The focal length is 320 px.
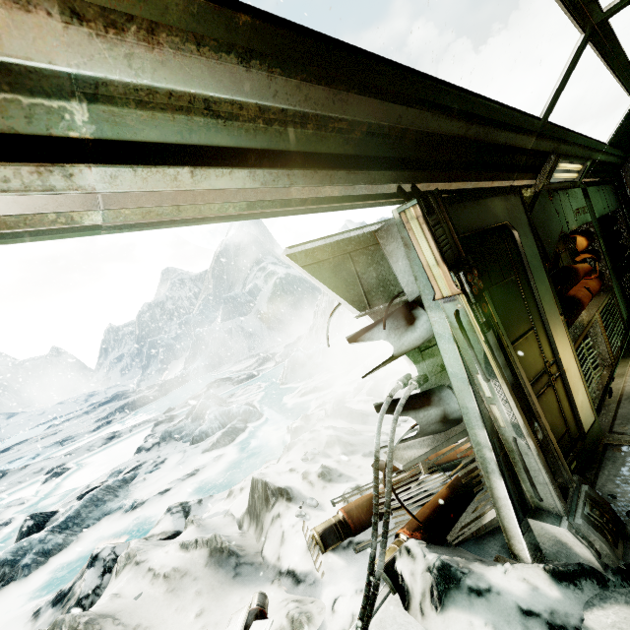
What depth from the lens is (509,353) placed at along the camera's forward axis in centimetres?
211

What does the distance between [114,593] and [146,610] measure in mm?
656

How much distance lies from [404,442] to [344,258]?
5.30 ft

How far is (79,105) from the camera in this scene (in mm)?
817

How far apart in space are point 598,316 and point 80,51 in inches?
230

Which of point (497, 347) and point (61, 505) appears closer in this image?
point (497, 347)

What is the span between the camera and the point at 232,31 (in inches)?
37.4

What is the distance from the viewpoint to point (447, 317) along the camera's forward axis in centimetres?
203

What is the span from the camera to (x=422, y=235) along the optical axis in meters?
1.90

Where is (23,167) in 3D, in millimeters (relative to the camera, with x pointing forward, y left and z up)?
(810, 751, 378)

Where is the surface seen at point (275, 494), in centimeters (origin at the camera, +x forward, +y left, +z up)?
(449, 57, -256)

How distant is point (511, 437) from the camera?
2.09 metres

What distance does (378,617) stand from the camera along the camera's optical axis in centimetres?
224

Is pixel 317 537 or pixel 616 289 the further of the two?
pixel 616 289

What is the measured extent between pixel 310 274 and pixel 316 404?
9.84 meters

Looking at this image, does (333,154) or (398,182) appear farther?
(398,182)

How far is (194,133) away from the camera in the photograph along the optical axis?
3.38 feet

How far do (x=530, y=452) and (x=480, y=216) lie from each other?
182 centimetres

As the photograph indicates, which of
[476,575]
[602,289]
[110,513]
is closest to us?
[476,575]

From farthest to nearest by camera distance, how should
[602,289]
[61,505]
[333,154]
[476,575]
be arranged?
[61,505] > [602,289] > [476,575] > [333,154]

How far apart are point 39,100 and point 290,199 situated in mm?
873

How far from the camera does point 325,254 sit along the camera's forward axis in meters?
2.50

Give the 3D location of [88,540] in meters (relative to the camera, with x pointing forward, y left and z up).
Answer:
(7.57, 5.45, -5.43)
